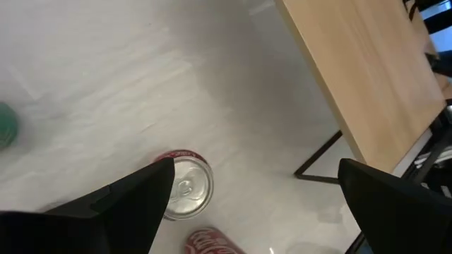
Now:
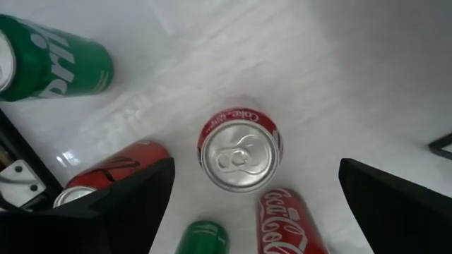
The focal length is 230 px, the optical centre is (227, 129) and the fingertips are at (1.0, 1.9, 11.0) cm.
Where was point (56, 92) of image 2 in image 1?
out of view
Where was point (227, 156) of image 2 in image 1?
[175, 188]
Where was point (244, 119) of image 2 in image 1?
[186, 156]
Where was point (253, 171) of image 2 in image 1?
[195, 197]
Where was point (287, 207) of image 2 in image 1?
[215, 238]
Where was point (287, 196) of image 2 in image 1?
[211, 231]
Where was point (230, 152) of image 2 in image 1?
[177, 184]
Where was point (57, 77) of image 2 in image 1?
out of view
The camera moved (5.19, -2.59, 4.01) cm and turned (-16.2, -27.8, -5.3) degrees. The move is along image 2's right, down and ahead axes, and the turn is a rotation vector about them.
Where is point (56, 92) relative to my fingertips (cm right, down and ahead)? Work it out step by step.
Match in image 1: out of view, so can't triangulate
Depth by eye: about 19.6 cm
Right of the camera: about -14.8 cm
Down from the camera: about -3.2 cm
From the fingertips = (right, down, depth) - fingertips = (-14.8, -3.2, 19.6) - (1.0, 1.9, 11.0) = (-15.8, -5.1, 8.6) cm
If I closed now, would that point be between the fingertips? no
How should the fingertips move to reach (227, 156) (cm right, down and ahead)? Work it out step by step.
Match in image 1: (175, 188)
Lens distortion: small
Corrected for the turn = (175, 188) rotated by (16.2, 27.8, 5.3) degrees = (287, 121)
Disparity in x = 287 - 227 = 60 px
Pixels from centre = 287 - 227 = 60 px
Depth = (focal length * move right - pixels from centre * move ahead) / disparity = (230 * 5.19 - 60 * 4.01) / 60 = (1193.7 - 240.6) / 60 = 953.1 / 60 = 15.9 cm
Right of the camera = (x - centre x) * depth / focal length = (227 - 227) * 15.9 / 230 = 0.0 cm
Down from the camera = (y - centre y) * depth / focal length = (156 - 129) * 15.9 / 230 = 1.9 cm
From the fingertips = (right, down, depth) - fingertips = (0.0, 1.9, 15.9) - (1.0, 1.9, 11.0) = (-1.0, 0.0, 4.9) cm
If I closed now, would that point be between the fingertips? no
